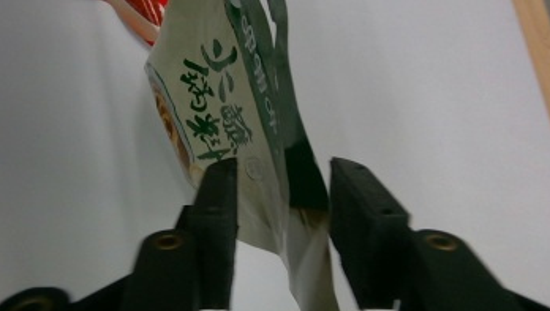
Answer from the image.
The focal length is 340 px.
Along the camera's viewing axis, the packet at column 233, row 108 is 11.6 centimeters out.
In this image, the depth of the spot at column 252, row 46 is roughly 8.9 centimeters.
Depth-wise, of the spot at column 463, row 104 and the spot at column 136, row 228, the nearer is the spot at column 136, row 228.
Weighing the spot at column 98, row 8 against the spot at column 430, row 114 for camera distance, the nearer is the spot at column 98, row 8.
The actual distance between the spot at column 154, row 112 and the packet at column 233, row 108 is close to 13.7 centimeters.
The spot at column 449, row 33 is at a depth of 34.5 centimeters.
